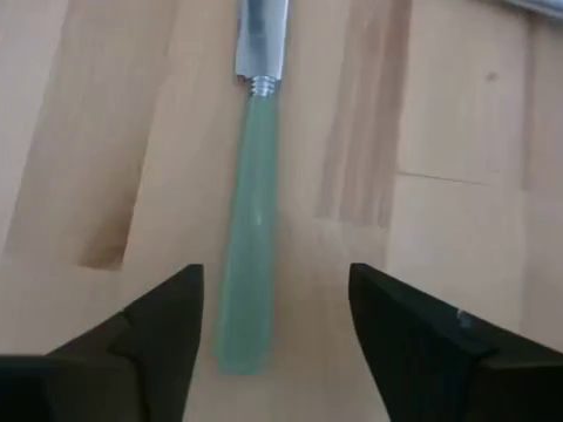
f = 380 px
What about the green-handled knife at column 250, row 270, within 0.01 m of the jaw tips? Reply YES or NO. NO.
